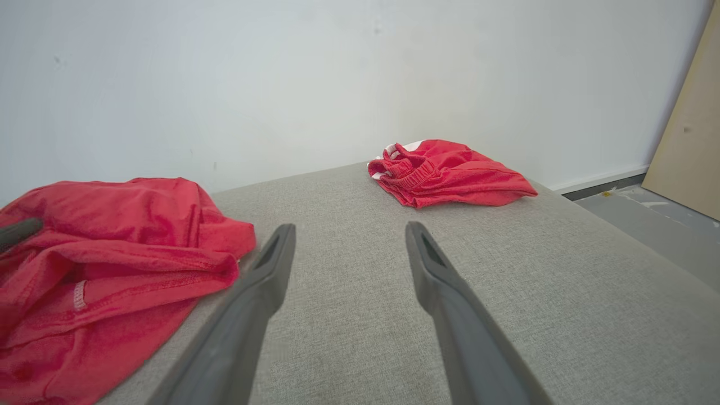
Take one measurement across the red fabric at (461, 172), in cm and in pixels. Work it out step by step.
Physical size ≈ 18.0 cm
Edges: (371, 175), (514, 171)
Size in pixels = √((514 - 371)² + (175 - 171)²) = 143 px
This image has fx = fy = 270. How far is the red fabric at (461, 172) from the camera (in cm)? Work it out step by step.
Depth = focal length × physical size / size in pixels = 270 × 18.0 / 143 = 34.0 cm
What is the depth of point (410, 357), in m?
0.185
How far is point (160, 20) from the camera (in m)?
0.448
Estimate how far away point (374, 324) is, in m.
0.205
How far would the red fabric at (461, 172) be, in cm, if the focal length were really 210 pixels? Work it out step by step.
Depth = focal length × physical size / size in pixels = 210 × 18.0 / 143 = 26.4 cm
